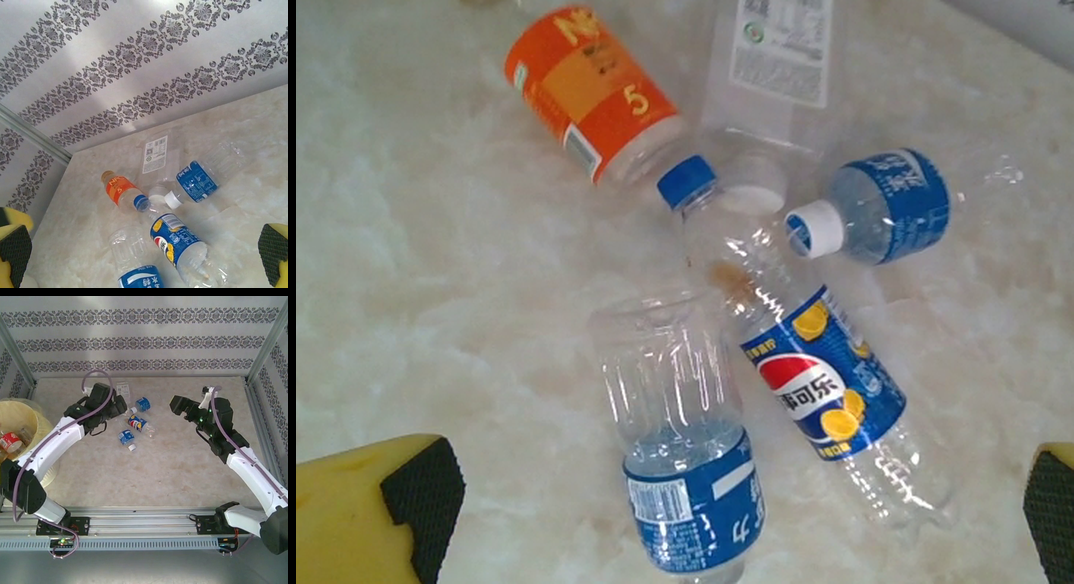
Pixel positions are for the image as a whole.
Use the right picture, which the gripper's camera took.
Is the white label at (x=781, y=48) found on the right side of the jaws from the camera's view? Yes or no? Yes
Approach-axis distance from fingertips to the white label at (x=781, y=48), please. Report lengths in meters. 0.281 meters
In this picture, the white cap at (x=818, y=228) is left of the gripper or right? Right
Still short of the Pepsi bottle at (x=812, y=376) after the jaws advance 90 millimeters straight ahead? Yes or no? Yes
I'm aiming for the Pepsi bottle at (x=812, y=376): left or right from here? Right
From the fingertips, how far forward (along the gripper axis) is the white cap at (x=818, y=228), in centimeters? 22.4 centimeters
